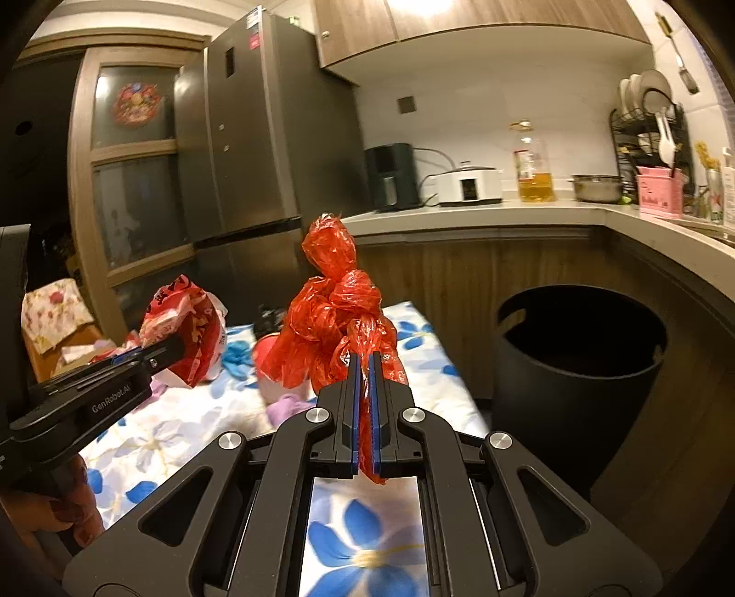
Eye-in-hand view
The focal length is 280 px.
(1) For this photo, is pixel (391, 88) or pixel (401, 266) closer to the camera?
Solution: Pixel (401, 266)
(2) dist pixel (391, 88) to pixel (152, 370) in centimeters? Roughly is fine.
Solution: 156 cm
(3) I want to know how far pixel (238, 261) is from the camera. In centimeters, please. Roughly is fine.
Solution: 108 cm
